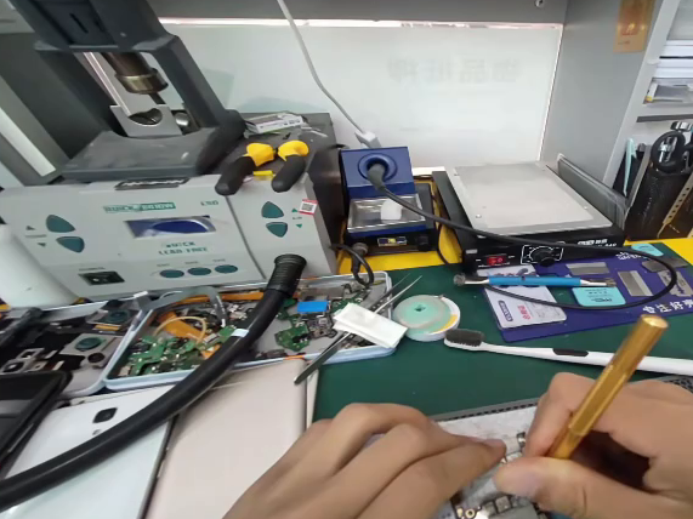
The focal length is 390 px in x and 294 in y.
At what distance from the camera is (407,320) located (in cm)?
29.8

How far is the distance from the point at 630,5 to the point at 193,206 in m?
0.415

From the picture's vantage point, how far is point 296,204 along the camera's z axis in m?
0.305

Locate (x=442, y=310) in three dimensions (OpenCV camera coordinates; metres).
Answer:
(0.073, 0.051, 0.295)

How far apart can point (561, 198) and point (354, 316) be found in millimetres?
250

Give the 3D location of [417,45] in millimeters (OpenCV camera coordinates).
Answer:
(76, -323, 410)

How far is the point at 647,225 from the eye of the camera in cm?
33.6

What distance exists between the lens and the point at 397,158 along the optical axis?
0.390m

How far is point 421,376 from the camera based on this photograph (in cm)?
27.7

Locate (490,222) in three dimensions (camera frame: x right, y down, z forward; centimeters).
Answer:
(12.9, -4.4, 33.6)

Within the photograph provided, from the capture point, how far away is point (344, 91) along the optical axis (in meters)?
0.457

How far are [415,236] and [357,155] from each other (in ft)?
0.412

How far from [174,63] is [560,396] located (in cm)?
34.8

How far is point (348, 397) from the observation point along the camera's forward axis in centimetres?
27.9

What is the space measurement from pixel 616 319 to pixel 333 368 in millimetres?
218

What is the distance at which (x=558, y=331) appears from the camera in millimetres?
275

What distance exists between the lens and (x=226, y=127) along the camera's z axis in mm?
354
